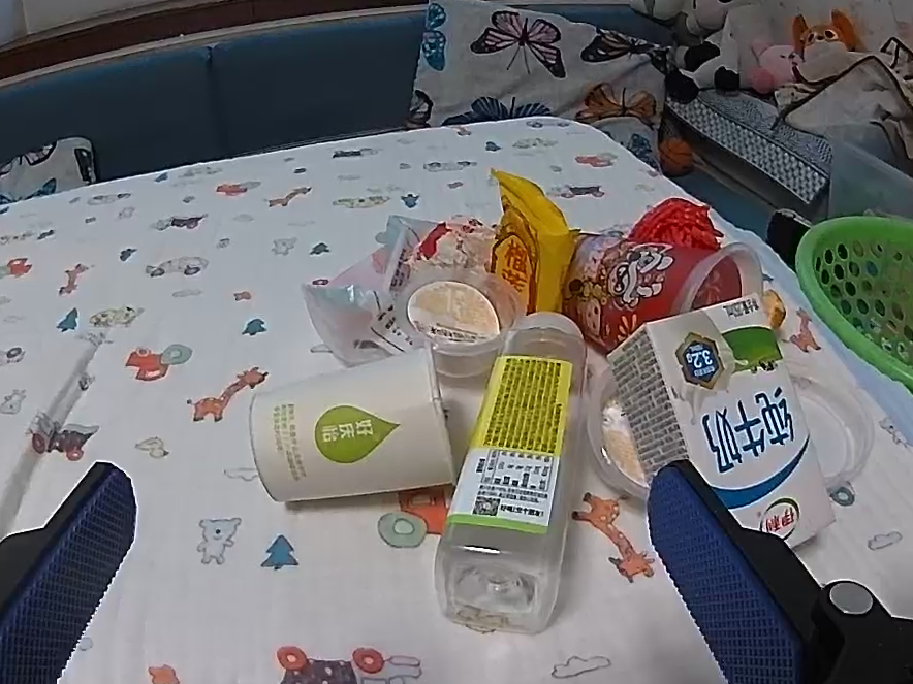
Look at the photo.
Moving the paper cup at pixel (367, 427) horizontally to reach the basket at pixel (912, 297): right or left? right
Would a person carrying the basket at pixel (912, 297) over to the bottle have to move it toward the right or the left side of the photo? left
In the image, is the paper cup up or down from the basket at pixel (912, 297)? down
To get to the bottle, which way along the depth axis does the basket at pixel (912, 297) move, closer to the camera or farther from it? closer
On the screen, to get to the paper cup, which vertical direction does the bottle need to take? up
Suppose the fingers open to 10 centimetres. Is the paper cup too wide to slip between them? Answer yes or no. no
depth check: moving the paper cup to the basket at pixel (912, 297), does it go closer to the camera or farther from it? farther
